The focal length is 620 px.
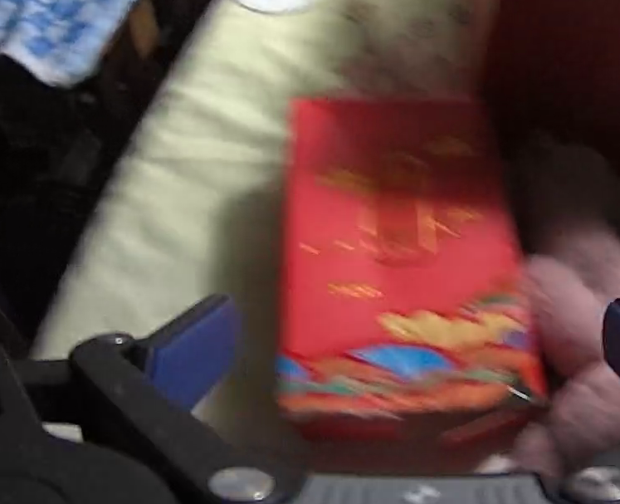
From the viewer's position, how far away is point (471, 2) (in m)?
0.34

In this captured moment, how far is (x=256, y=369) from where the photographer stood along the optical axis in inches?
9.51

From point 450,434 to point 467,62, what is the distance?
0.21 m

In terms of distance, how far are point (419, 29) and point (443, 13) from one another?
23mm

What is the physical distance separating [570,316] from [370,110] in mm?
114

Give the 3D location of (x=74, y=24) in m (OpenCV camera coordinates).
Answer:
(-0.165, -0.144, 0.376)

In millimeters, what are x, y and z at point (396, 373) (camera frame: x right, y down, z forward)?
(27, 39, 195)

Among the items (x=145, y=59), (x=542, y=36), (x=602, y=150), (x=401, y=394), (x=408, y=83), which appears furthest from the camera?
(x=145, y=59)

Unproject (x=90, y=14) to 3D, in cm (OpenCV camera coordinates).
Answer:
(-15.6, -15.3, 38.1)

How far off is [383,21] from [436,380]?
0.23 metres

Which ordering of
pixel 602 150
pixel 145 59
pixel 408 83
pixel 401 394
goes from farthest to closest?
pixel 145 59, pixel 408 83, pixel 602 150, pixel 401 394

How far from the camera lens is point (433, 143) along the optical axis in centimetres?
23.8

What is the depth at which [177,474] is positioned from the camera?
7.2 centimetres

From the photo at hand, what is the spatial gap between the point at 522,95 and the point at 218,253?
0.15 meters

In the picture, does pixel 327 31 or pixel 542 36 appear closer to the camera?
pixel 542 36

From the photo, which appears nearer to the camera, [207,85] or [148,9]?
[207,85]

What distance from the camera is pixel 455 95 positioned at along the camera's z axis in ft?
1.00

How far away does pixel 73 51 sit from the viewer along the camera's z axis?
363mm

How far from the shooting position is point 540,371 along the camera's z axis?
19.1 centimetres

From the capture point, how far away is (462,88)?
1.012 feet

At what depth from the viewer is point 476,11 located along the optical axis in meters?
0.29

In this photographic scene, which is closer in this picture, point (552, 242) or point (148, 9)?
point (552, 242)

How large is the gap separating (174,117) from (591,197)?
0.21m
